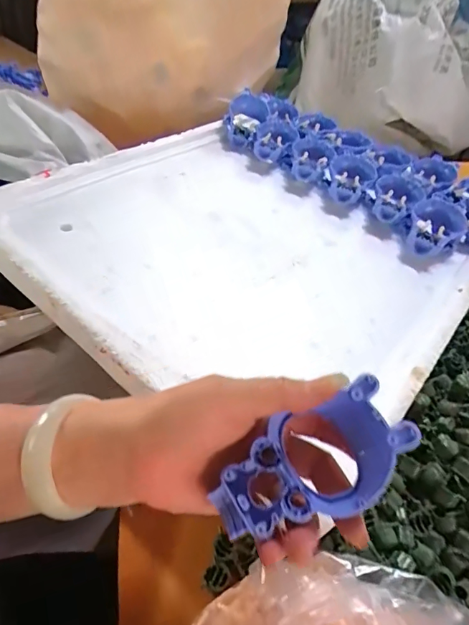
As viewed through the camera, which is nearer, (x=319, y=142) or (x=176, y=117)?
(x=319, y=142)

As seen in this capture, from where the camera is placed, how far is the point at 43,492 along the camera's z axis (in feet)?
0.752

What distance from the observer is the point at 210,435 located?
21.3 cm

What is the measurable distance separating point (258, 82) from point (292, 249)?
0.523 metres

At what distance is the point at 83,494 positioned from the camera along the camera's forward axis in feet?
0.748

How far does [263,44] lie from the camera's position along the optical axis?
762mm

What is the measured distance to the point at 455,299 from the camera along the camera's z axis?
18.44 inches

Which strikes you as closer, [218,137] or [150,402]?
[150,402]

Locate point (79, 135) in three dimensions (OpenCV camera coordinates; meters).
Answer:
(-0.224, -0.255, 0.598)

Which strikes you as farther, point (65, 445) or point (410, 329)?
point (410, 329)

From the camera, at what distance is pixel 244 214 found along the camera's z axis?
1.684ft

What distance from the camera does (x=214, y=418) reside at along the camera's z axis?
21.1cm

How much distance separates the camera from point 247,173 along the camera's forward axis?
595mm

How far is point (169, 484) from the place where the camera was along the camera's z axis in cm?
21.3

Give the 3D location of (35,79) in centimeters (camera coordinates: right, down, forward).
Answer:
(-71.5, -83.2, 147.5)

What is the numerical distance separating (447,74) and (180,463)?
916 mm

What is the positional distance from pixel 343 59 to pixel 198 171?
493 mm

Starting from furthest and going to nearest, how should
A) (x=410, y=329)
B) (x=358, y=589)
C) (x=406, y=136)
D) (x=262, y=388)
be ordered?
(x=406, y=136), (x=410, y=329), (x=358, y=589), (x=262, y=388)

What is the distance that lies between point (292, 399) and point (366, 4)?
0.870 meters

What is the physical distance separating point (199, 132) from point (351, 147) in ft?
0.730

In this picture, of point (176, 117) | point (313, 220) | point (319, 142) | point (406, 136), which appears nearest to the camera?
point (313, 220)

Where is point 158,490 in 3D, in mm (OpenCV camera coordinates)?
(-39, 91, 214)

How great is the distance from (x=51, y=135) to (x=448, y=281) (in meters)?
0.536
